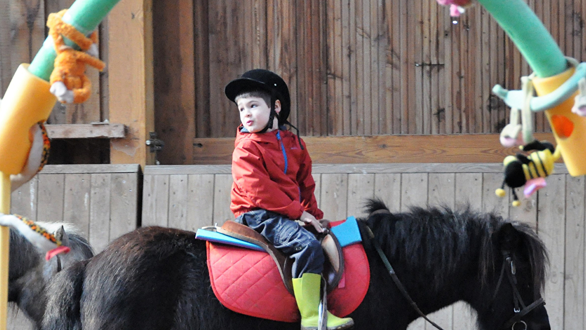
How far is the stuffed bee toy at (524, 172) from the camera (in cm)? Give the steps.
Opposite edges: (546, 141), (513, 206)
Actual span ≈ 23.5 cm
Span in pixels = √((546 − 513)² + (206 − 141)²) = 73 px
Focal length ≈ 3030 px
Depth = focal length × actual span / span in pixels = 3030 × 23.5 / 73 = 975.4 cm
